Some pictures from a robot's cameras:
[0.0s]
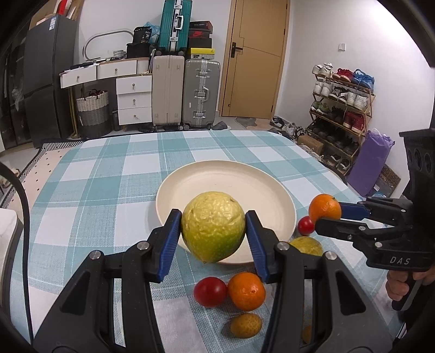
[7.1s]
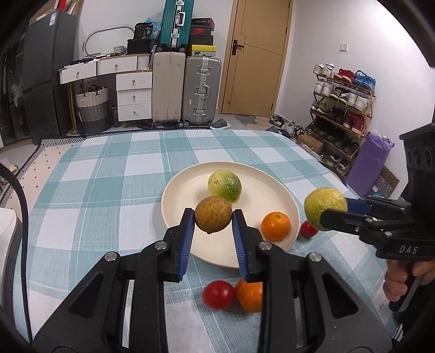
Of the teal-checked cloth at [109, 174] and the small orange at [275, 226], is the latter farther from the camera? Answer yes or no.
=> no
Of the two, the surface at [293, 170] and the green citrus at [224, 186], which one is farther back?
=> the surface at [293, 170]
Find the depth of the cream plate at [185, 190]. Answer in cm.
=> roughly 25.8 centimeters
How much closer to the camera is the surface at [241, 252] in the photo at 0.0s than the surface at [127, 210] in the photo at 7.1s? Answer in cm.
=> 3.5 centimeters
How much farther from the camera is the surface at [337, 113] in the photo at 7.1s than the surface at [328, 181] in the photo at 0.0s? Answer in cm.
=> 91.5 centimeters
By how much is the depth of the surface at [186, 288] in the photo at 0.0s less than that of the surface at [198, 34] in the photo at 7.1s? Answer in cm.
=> 110.3 centimeters
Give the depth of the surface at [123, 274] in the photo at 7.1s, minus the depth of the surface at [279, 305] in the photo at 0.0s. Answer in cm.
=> 2.1 centimeters
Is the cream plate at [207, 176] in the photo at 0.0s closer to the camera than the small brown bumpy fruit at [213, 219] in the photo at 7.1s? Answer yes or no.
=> no
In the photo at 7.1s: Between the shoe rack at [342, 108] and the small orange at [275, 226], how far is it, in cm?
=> roughly 175.0 centimeters
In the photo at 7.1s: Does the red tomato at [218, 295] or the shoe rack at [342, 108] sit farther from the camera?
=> the shoe rack
